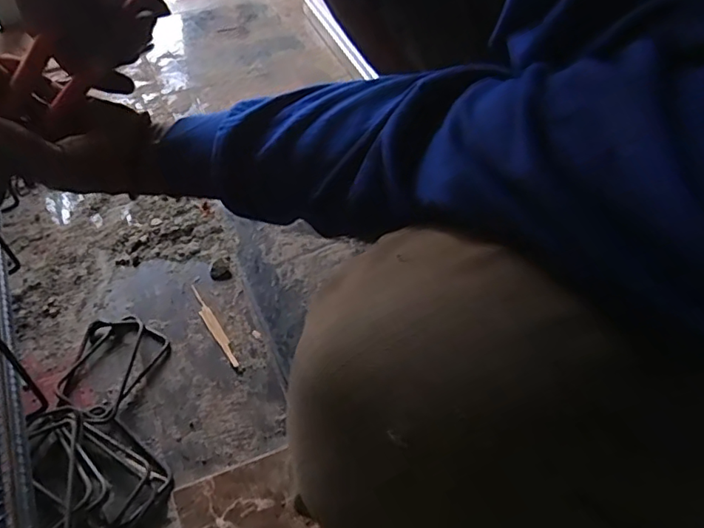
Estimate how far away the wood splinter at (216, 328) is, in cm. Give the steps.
Edge pixels: (190, 287), (240, 369)
Real span ≈ 11.0 cm
Span in the image = √((240 − 190)² + (369 − 287)²) = 96 px
Focal length ≈ 540 px
Depth = focal length × real span ÷ span in the image = 540 × 11.0 ÷ 96 = 61.9 cm
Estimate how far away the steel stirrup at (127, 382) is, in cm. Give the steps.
Edge pixels: (140, 319), (89, 413)
Real span ≈ 11.4 cm
Span in the image = √((140 − 89)² + (413 − 319)²) = 107 px
Depth = focal length × real span ÷ span in the image = 540 × 11.4 ÷ 107 = 57.5 cm
